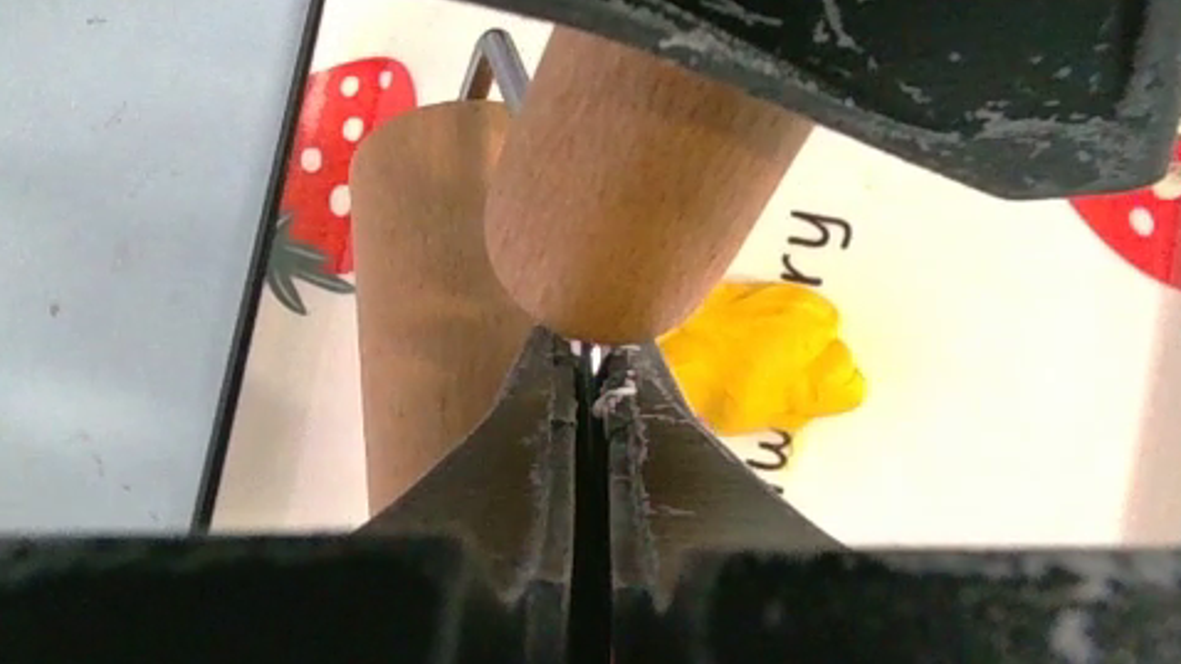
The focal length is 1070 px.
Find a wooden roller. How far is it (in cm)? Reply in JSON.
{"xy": [646, 159], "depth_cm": 10.3}
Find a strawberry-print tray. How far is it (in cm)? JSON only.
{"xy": [1061, 324], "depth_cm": 24.6}
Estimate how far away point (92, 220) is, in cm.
36.9
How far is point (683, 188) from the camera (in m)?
0.103
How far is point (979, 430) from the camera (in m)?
0.249
